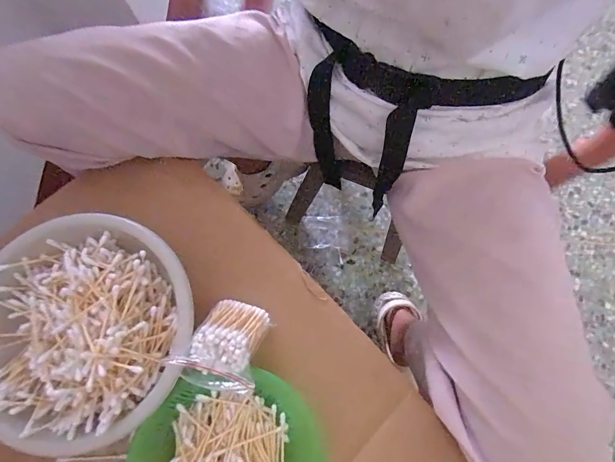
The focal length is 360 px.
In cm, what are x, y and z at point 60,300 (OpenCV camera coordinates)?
(-21.8, 6.2, 33.0)

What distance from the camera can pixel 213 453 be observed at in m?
0.323

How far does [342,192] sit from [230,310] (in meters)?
0.578

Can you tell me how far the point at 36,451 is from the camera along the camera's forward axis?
11.53 inches

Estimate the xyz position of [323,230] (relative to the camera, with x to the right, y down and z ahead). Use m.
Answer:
(0.041, -0.002, 0.861)

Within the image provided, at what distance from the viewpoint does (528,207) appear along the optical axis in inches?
14.88

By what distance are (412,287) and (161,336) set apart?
621 millimetres

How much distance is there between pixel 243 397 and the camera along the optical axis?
343 millimetres

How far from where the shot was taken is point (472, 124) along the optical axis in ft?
1.284

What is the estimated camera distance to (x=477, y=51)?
0.284 meters

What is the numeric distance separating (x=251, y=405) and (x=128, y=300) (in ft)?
0.492

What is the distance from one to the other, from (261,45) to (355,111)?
13.7cm

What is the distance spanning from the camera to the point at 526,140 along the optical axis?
397 mm

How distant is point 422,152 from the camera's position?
1.342 feet

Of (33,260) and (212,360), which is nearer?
(212,360)

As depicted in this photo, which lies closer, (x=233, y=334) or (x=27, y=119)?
(x=233, y=334)

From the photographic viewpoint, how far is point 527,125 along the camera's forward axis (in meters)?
0.397

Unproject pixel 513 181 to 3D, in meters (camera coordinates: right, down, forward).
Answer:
(0.229, -0.055, 0.389)

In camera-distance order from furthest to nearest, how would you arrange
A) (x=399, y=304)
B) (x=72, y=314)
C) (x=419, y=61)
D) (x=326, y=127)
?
1. (x=399, y=304)
2. (x=326, y=127)
3. (x=419, y=61)
4. (x=72, y=314)

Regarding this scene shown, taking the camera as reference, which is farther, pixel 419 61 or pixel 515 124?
pixel 515 124

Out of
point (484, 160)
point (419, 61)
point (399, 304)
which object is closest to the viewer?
point (419, 61)

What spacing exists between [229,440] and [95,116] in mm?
363

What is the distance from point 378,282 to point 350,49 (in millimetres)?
552
